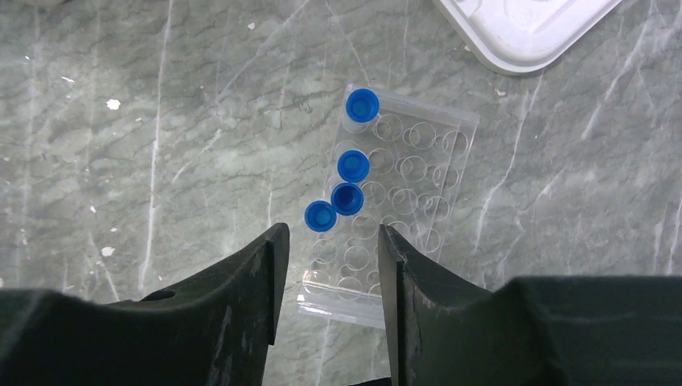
Q: What is the distance between the camera and the spot at pixel (307,96)?
A: 21.8 cm.
Q: The spot at pixel (41,116) is it farther from camera than the spot at pixel (218,334)?
A: Yes.
Q: From the camera, how far is the spot at pixel (60,191)?
A: 22.0 cm.
Q: For this image, determine the depth of the spot at pixel (598,101).
A: 22.7 cm.
Q: Tell me the distance between the spot at pixel (60,191) and the spot at pixel (307,96).
A: 16.9 cm.
Q: What's the range from the camera to the spot at pixel (219,108)?
A: 21.6 cm.
Q: Estimate how far from the lens the spot at pixel (605,145) is.
A: 23.1 cm.
Q: Please compute the straight-line distance between the spot at pixel (219,108) and the spot at pixel (41,116).
A: 10.9 cm.
